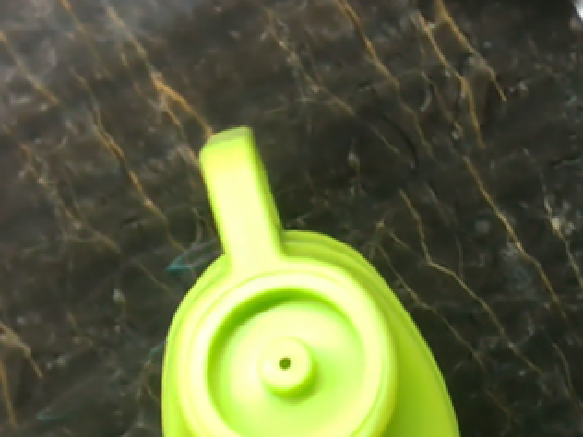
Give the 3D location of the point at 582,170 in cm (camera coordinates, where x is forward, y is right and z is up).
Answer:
(46.0, 16.5, 2.8)

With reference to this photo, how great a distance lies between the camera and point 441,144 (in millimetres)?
461

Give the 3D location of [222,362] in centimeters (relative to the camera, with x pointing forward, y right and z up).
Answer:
(30.7, -2.5, -5.2)

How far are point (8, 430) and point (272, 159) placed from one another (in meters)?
0.201

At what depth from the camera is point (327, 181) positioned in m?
0.462

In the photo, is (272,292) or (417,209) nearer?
(272,292)

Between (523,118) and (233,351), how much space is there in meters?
0.239

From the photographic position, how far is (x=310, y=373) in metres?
0.295

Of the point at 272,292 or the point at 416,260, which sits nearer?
the point at 272,292

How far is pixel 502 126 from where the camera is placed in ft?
1.512

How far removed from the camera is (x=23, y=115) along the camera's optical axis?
0.463 meters

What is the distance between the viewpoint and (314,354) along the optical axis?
0.989 feet

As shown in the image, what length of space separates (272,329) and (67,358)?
0.192 meters

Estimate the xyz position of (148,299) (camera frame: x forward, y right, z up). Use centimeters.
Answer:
(46.2, -7.7, -4.4)

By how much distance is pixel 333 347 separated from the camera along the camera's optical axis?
0.303 meters

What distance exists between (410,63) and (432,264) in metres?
0.112

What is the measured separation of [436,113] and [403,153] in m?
0.029

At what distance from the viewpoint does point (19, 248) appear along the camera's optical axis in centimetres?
46.3

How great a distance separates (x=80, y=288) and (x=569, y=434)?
0.930 feet

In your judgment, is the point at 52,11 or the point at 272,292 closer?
the point at 272,292

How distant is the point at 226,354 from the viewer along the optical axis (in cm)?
30.8
